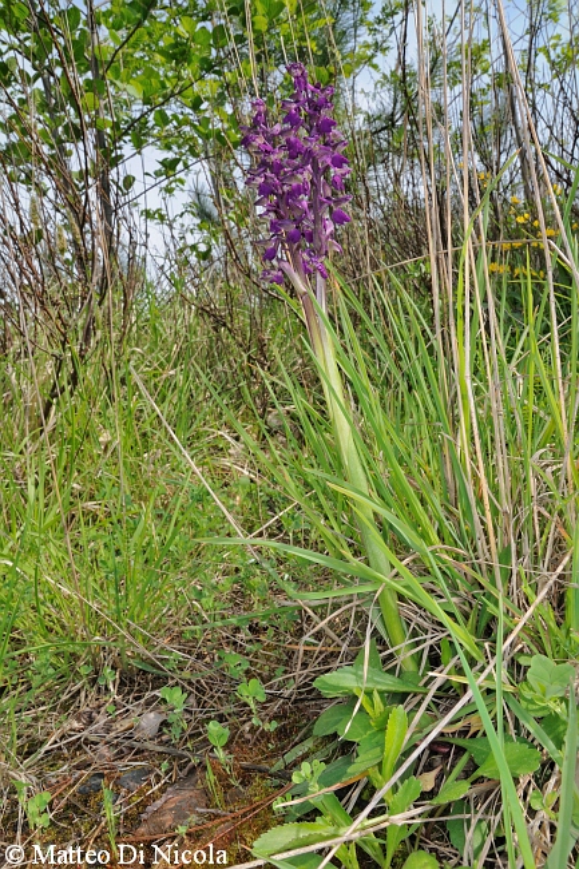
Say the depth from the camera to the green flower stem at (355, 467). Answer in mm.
567 mm

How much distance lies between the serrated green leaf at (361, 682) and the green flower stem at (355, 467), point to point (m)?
0.113 m

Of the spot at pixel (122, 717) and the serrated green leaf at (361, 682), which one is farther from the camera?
The spot at pixel (122, 717)

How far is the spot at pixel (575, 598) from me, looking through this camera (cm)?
52.5 cm

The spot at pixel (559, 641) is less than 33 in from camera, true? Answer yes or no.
Yes

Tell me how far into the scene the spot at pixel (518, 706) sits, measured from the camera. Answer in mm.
514 mm

